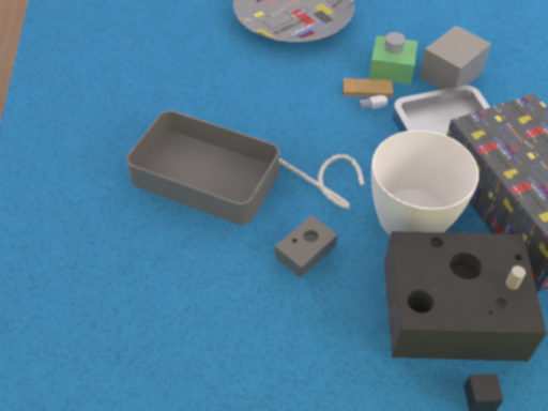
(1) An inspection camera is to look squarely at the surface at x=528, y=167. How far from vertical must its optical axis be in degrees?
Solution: 0 deg
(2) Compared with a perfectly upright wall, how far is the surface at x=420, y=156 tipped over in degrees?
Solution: 10 deg
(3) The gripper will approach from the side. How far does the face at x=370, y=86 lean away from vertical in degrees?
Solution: 90 deg
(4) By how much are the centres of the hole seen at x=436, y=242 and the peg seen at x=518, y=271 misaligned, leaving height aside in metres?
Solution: 0.09 meters
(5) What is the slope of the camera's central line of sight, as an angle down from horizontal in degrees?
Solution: 52 deg
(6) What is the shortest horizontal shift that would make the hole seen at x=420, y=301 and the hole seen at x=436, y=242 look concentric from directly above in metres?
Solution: 0.08 meters
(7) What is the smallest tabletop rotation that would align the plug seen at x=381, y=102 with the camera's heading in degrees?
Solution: 75 deg
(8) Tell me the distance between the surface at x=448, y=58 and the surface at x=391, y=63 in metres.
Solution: 0.08 meters
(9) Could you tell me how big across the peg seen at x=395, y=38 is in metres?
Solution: 0.03 meters
